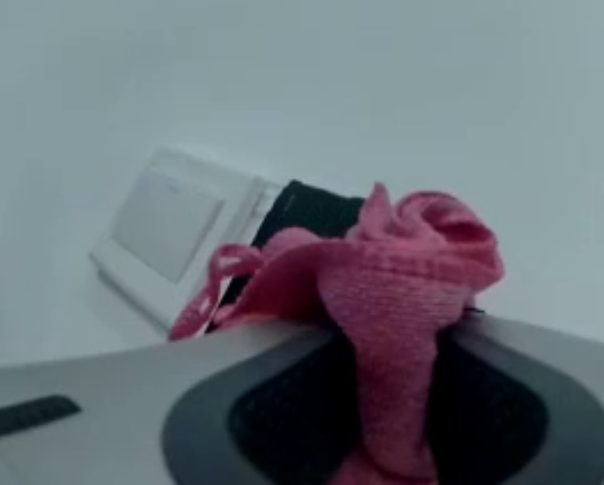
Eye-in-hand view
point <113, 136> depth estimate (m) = 0.250
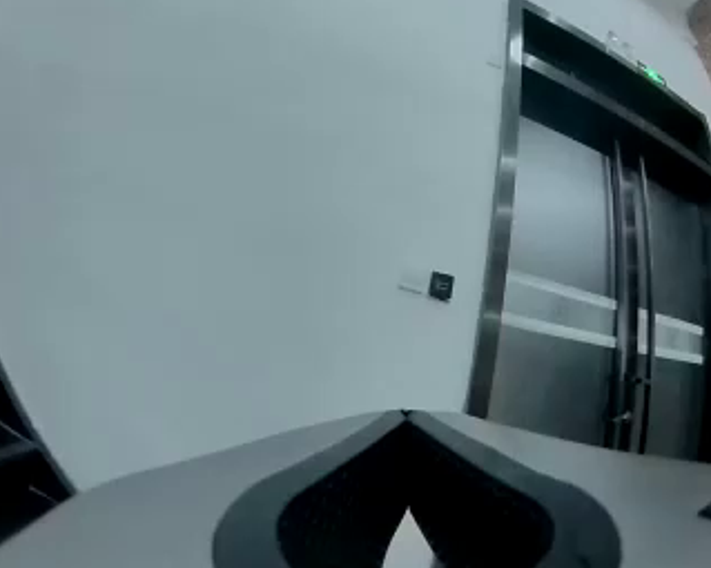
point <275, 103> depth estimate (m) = 1.187
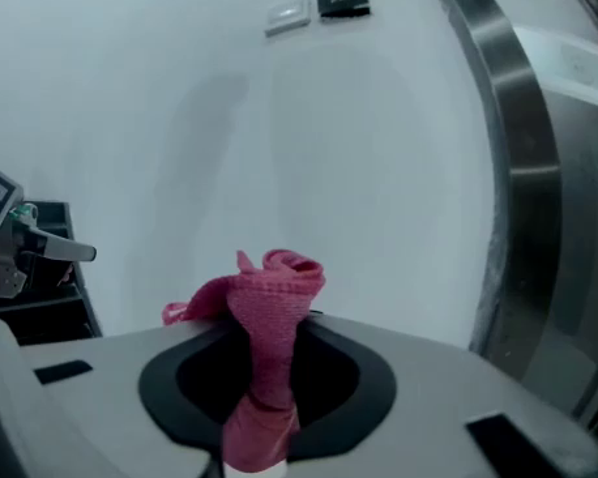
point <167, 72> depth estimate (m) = 0.357
